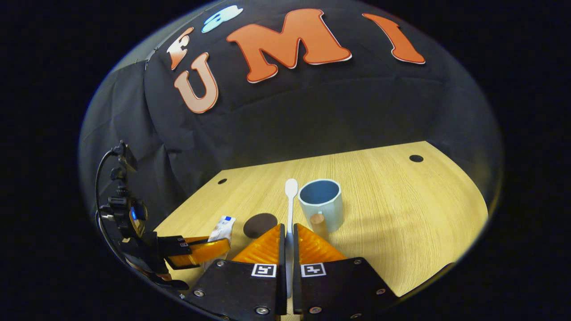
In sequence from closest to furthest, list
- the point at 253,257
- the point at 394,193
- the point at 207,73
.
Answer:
the point at 253,257 < the point at 394,193 < the point at 207,73

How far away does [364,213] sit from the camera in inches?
10.11

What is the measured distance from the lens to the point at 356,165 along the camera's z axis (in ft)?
1.504

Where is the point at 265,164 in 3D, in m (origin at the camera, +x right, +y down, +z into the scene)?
(-0.107, -0.002, 0.737)

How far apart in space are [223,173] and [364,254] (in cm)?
82.8

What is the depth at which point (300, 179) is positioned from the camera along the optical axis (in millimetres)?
494

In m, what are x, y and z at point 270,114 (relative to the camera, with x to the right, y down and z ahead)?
(-0.063, -0.228, 0.543)

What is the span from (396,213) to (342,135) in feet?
1.286

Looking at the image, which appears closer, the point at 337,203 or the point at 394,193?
the point at 337,203

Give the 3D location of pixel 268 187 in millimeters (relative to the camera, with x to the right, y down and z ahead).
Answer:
(-65, 92, 508)

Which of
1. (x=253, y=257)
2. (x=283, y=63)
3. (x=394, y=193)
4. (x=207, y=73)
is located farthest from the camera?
(x=207, y=73)

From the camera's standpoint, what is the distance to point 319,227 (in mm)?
195

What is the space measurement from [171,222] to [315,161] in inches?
29.02

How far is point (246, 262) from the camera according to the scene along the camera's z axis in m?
0.075

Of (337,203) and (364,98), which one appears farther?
(364,98)

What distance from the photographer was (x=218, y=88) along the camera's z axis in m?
0.502

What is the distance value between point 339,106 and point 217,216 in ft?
1.996

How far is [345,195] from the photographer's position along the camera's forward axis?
34.1 cm

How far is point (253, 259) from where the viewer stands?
79 mm

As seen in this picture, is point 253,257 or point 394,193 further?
point 394,193

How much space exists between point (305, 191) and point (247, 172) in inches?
19.98

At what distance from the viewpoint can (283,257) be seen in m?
0.084

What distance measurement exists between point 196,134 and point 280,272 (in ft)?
2.987
